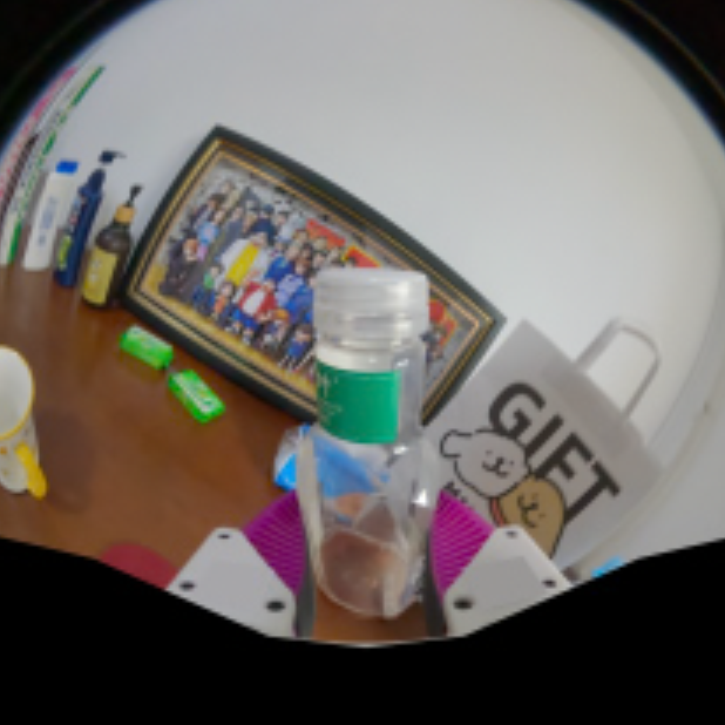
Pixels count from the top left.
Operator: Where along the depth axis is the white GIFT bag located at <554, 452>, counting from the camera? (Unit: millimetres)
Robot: 310
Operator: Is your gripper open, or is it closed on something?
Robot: Closed around a clear bottle
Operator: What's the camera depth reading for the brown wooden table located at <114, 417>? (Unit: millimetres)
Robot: 257
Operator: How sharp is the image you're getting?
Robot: Slightly blurry and low resolution
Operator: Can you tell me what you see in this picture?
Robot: A gripper with purple fingers is around a clear plastic bottle with a green label, over a brown table with a framed group photo, a gift bag, a mug, some pump bottles and two small green packets.
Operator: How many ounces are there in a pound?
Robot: There are 16 ounces in a pound.
